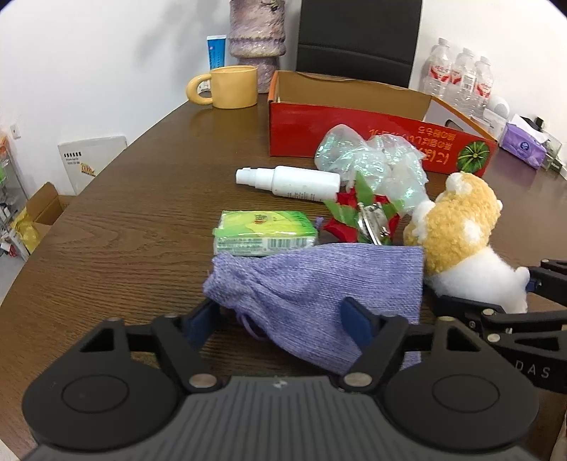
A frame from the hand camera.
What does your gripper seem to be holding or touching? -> A purple cloth-like item
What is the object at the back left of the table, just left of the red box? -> It is a yellow mug.
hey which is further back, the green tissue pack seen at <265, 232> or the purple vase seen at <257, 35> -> The purple vase is further away.
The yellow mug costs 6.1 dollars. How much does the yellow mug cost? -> 6.1 dollars
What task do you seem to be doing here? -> I seem to be picking up or handling an item on a cluttered table.
